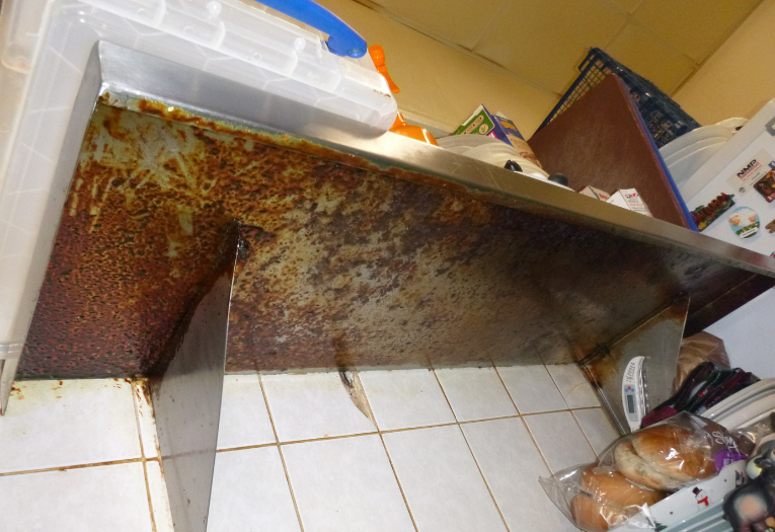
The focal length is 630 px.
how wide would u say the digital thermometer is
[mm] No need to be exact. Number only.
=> 34
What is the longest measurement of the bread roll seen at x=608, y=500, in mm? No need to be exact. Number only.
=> 123
